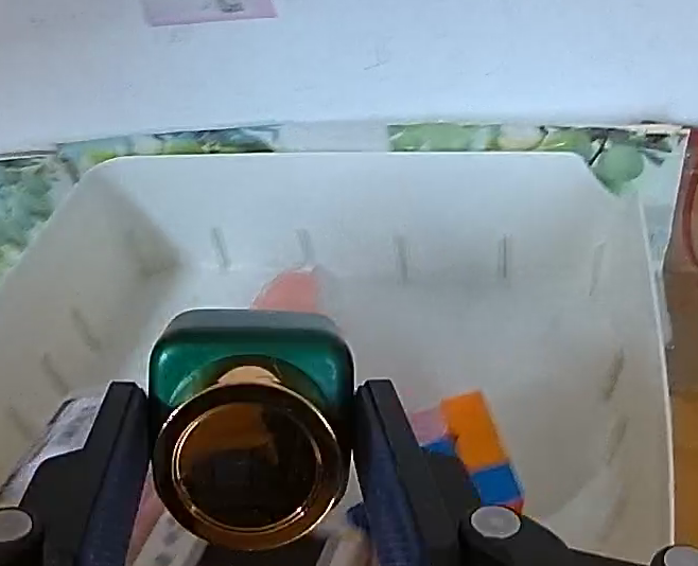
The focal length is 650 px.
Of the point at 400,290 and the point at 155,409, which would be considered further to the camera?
the point at 400,290

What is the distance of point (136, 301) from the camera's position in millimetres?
408

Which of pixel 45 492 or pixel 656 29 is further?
pixel 656 29

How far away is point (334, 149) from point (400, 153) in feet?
0.119

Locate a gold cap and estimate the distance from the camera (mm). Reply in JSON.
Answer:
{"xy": [251, 436], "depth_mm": 106}

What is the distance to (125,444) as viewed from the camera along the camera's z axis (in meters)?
0.100

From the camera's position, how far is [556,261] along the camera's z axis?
357 millimetres

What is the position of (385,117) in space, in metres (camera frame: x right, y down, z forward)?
(0.020, -0.084, 0.329)

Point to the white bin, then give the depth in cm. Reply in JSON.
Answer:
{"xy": [642, 330], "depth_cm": 24.8}

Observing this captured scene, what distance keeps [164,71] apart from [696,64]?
0.277m

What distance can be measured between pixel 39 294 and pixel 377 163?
19.9 centimetres

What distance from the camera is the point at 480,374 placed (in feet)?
1.104

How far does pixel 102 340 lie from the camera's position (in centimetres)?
38.4

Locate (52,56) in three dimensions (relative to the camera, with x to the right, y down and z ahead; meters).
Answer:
(-0.172, -0.132, 0.339)

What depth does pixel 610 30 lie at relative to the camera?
27.1 cm

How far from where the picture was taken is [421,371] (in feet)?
1.131

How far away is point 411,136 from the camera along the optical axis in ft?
1.077

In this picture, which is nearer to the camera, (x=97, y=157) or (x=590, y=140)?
(x=590, y=140)

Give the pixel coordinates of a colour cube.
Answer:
(477,452)

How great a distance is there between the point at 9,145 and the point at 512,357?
34.7 centimetres
